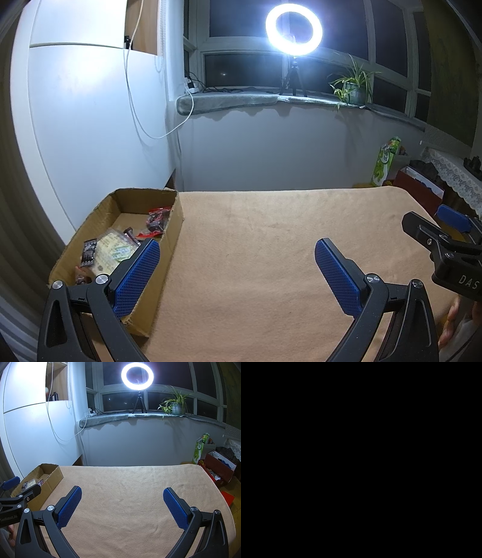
Question: please estimate depth for the green bag at [201, 449]
A rough figure will do.
Answer: It's 665 mm away.

Question: Quick one: depth of pixel [89, 520]? A rough figure will do.
Answer: 224 mm, roughly.

Question: Is pixel [100, 400] less than 640 mm away from where the picture was taken?
Answer: no

Question: What's the distance from my viewpoint to pixel [201, 434]? A rough figure will do.
Answer: Roughly 683 mm from the viewpoint.

Question: Which would the camera see as farther away: pixel [129, 421] or pixel [178, 463]?
Answer: Pixel [178, 463] is the more distant one.

Question: Of pixel [117, 383] and pixel [74, 442], which is a longer way from the camera?
Answer: Farther: pixel [117, 383]

